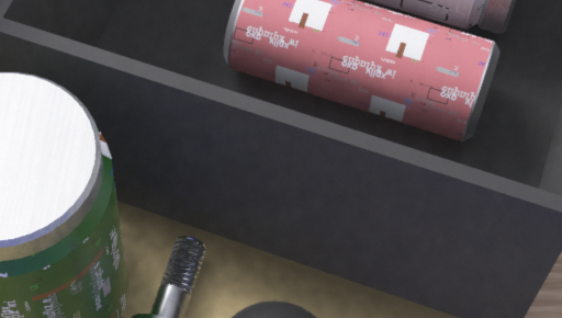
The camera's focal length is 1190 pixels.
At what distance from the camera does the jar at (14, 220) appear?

44.2 centimetres.

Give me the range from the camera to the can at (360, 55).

58.9 centimetres.

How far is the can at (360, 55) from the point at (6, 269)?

22.0 centimetres.

